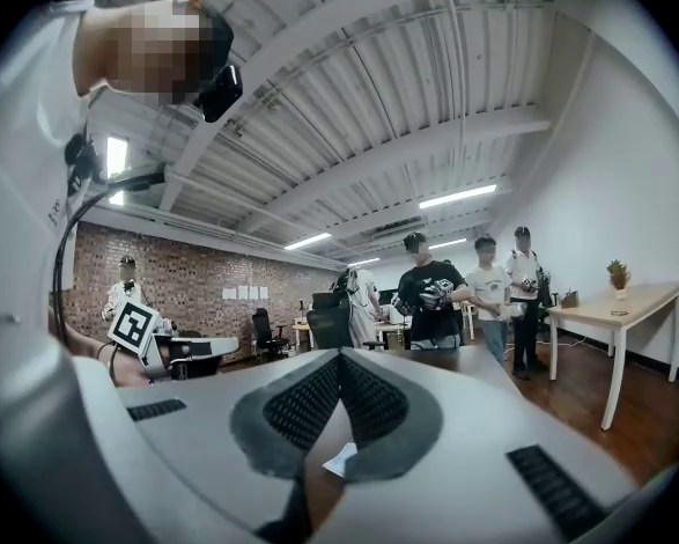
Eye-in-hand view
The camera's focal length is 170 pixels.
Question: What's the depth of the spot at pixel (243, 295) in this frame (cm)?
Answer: 363.9

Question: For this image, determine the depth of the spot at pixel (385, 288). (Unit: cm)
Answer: 583.4

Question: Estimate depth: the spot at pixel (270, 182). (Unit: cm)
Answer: 242.6

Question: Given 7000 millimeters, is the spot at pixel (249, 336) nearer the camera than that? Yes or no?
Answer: Yes

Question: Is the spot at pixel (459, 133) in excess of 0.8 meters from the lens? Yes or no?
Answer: Yes

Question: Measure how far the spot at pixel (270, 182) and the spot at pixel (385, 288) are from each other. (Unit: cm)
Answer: 475.2

